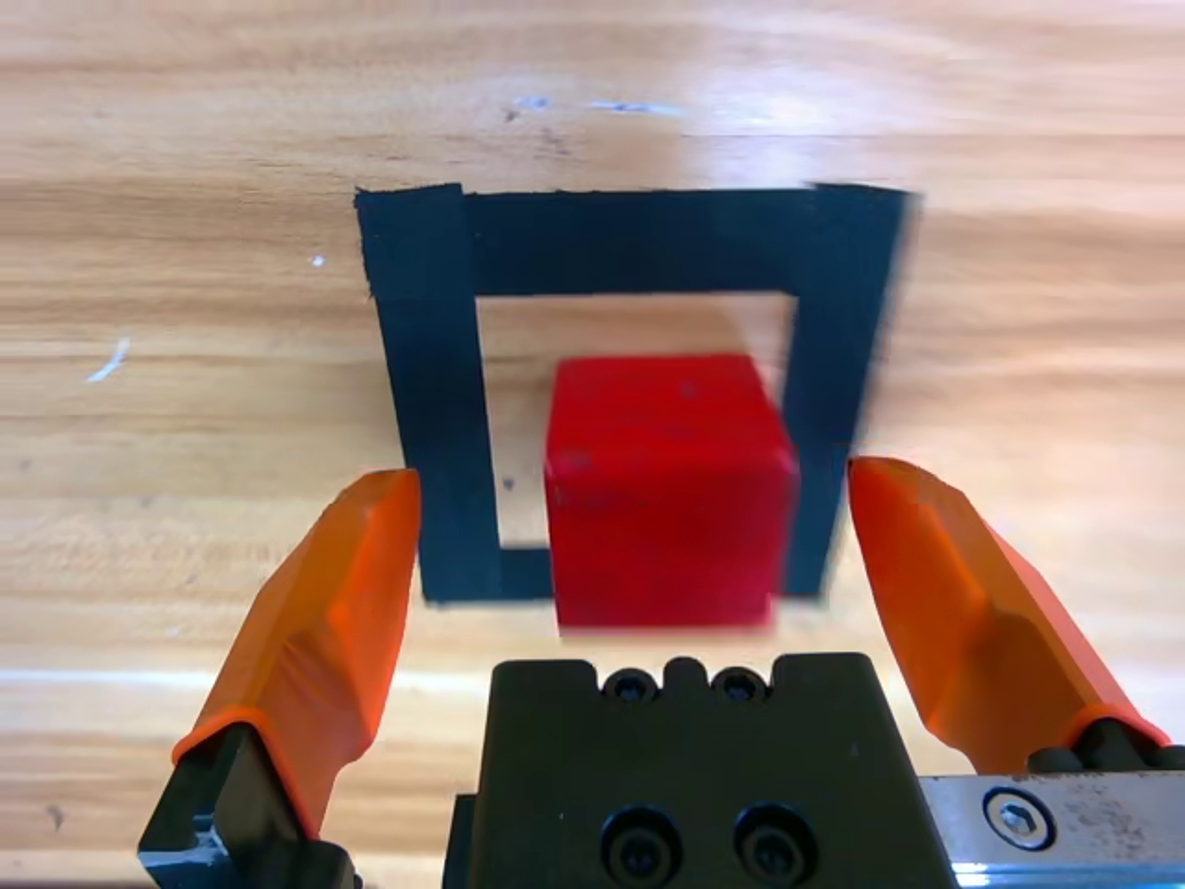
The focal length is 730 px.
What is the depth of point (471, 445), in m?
0.161
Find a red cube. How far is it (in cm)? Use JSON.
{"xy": [673, 462], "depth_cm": 11.2}
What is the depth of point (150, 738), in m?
0.218
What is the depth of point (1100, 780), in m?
0.070
